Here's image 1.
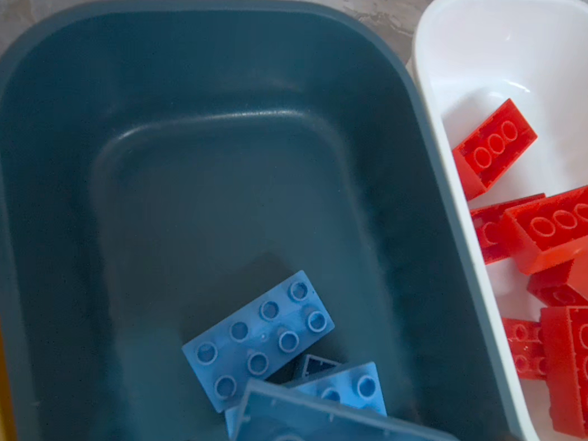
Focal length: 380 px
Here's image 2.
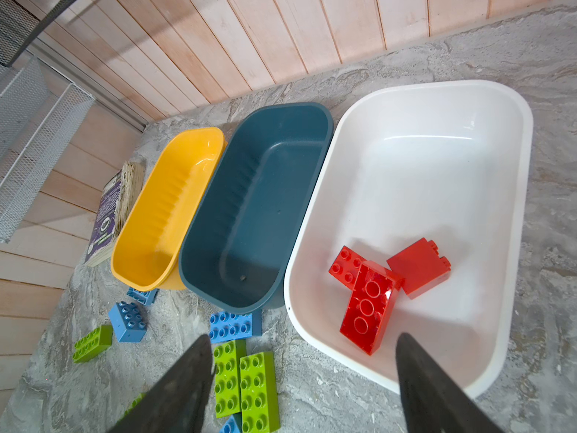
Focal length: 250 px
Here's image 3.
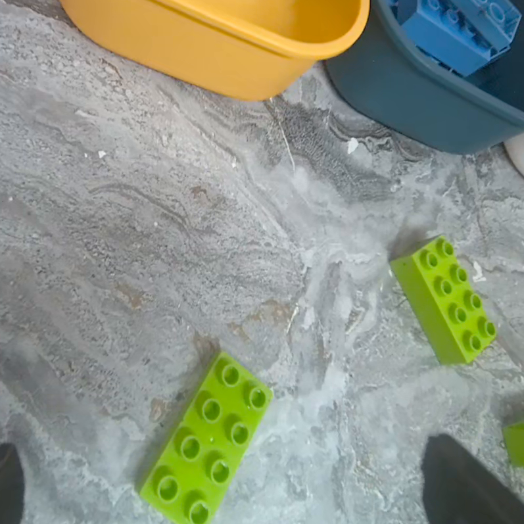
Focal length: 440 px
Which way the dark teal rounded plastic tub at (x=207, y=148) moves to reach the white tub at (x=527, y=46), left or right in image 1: right.
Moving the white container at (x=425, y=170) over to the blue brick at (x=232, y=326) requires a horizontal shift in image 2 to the left.
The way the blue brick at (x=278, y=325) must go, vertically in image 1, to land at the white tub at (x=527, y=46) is up.
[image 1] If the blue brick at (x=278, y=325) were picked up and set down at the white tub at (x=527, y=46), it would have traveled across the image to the right.
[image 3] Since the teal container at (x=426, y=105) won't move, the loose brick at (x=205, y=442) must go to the right in the image to meet it.
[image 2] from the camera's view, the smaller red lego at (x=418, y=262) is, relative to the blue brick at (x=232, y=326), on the right.
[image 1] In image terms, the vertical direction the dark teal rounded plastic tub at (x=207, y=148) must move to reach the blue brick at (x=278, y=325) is down.
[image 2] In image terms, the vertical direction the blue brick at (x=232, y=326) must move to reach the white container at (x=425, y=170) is up.
